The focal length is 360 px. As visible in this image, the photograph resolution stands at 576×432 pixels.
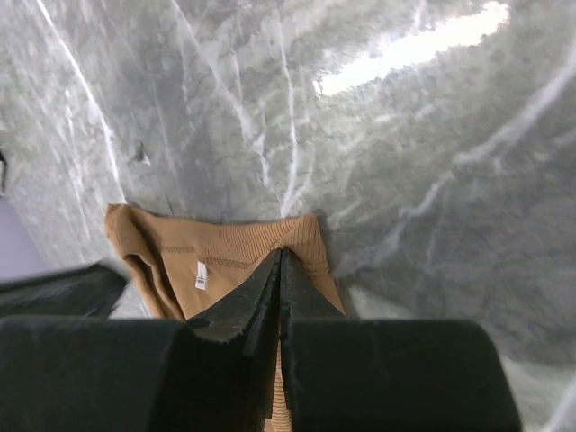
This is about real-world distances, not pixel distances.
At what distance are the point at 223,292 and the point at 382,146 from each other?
0.127 meters

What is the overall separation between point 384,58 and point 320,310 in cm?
6.8

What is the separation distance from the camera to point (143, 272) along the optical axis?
24.1cm

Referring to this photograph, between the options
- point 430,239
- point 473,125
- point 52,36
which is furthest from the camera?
point 52,36

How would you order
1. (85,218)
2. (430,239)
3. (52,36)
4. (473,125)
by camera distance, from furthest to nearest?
(85,218), (52,36), (430,239), (473,125)

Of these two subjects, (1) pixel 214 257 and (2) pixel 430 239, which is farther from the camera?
(1) pixel 214 257

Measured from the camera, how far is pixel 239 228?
171 millimetres

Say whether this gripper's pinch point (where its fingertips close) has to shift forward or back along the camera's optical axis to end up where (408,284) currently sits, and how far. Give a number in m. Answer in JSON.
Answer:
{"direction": "back", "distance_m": 0.026}

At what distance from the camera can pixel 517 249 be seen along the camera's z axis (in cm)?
9.4

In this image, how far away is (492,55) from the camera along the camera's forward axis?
0.261 feet

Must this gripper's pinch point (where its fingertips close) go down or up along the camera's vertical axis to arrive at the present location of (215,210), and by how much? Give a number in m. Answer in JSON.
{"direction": "up", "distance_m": 0.021}

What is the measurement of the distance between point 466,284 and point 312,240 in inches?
2.22

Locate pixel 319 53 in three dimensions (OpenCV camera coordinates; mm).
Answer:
(8, -49, 106)

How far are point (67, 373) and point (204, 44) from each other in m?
0.132

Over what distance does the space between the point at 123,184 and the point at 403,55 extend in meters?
0.209

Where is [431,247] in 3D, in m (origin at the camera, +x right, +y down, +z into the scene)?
(0.043, 0.010, 0.111)

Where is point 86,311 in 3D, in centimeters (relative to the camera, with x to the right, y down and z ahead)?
(-8.0, 3.7, 13.4)

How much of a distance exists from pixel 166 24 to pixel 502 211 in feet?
0.465

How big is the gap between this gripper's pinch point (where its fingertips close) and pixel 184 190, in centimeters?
7.7

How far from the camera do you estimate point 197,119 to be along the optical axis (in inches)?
6.21

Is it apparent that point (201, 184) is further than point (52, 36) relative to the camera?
No

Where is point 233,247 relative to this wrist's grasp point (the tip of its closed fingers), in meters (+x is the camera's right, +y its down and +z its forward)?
(-0.026, -0.002, 0.029)

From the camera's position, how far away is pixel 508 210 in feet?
0.301

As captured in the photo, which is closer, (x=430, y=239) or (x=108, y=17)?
(x=430, y=239)

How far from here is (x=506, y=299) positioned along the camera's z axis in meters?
0.102

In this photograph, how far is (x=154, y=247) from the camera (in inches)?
9.09

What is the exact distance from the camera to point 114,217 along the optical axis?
0.786ft
